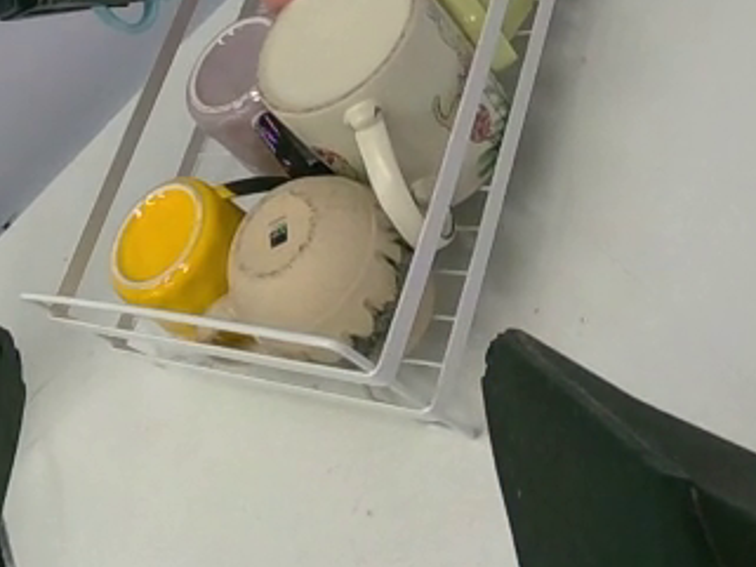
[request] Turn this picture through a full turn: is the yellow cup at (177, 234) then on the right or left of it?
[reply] left
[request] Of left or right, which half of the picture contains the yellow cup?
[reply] left
